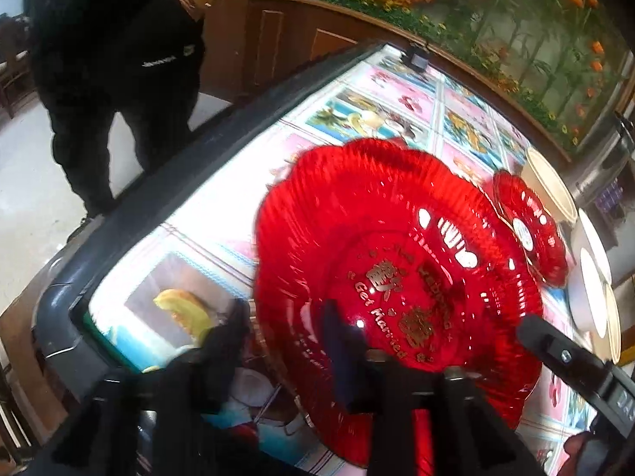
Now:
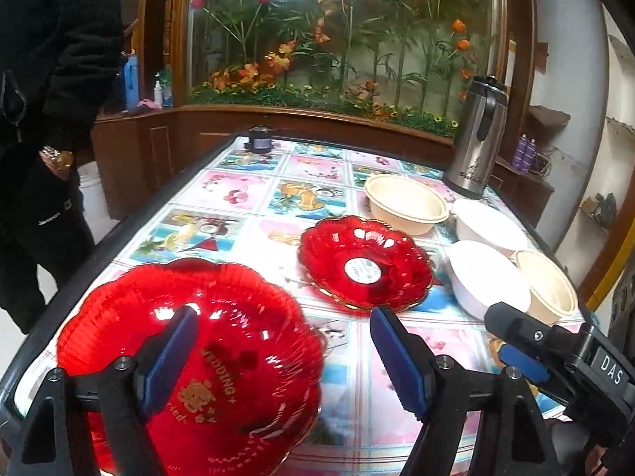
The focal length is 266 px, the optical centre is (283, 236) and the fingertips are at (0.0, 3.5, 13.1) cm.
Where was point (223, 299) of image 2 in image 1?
[453, 209]
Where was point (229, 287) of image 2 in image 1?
[464, 199]
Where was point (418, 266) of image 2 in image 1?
[560, 256]
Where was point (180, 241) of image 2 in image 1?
[367, 126]
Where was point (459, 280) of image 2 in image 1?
[584, 285]
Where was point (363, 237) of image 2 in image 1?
[525, 202]
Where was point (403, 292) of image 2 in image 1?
[556, 274]
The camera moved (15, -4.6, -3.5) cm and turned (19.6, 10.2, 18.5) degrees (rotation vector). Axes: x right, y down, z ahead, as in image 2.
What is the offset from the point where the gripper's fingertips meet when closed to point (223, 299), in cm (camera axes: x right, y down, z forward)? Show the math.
In image 1: (453, 209)
Lens distortion: too large to triangulate
Estimated depth ≈ 23.2 cm
Right of the camera ≈ -5.5 cm
Down from the camera ≈ 5.7 cm
From the fingertips = (right, down, depth) - fingertips = (-5.5, 5.7, 23.2) - (0.0, 3.5, 13.1) = (-5.5, 2.2, 10.1) cm
Between the fingers? no
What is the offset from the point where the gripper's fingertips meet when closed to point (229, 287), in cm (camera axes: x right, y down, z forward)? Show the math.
In image 1: (464, 199)
Lens distortion: too large to triangulate
Estimated depth ≈ 23.3 cm
Right of the camera ≈ -4.9 cm
Down from the camera ≈ 4.6 cm
From the fingertips = (right, down, depth) - fingertips = (-4.9, 4.6, 23.3) - (0.0, 3.5, 13.1) = (-4.9, 1.1, 10.2) cm
Between the fingers? no
